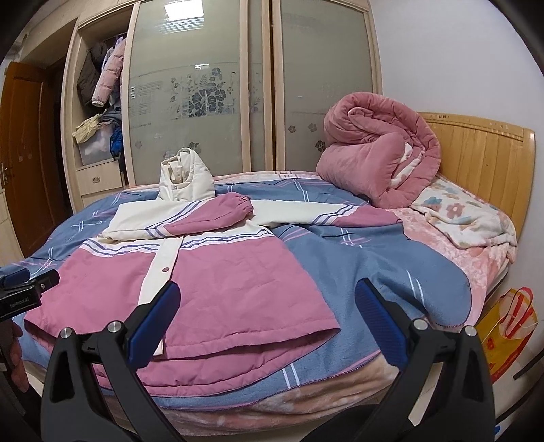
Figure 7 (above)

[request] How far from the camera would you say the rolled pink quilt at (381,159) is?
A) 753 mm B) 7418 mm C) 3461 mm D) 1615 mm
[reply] A)
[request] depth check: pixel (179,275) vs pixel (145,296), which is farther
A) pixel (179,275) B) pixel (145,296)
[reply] A)
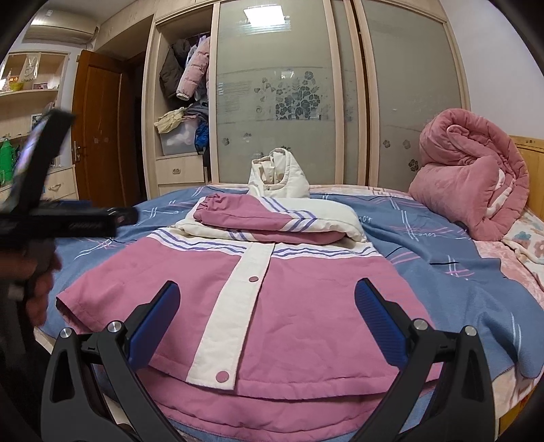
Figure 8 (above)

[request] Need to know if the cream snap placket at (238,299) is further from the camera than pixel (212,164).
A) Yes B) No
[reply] B)
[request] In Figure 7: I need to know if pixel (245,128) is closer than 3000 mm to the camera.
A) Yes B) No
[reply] A)
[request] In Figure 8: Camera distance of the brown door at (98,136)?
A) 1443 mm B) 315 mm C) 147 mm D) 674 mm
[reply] A)
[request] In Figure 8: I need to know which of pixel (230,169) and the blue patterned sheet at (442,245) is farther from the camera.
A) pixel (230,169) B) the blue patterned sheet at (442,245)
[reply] A)
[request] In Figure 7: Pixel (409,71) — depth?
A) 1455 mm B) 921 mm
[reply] B)
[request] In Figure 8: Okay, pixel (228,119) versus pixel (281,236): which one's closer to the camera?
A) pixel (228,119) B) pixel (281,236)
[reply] B)
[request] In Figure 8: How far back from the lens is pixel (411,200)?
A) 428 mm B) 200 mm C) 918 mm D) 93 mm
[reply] C)
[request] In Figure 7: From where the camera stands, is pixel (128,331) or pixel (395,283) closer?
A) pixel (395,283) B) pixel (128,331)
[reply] B)
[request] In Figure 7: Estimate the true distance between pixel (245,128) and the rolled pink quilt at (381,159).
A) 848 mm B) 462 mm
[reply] A)
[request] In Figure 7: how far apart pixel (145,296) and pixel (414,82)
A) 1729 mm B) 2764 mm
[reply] A)
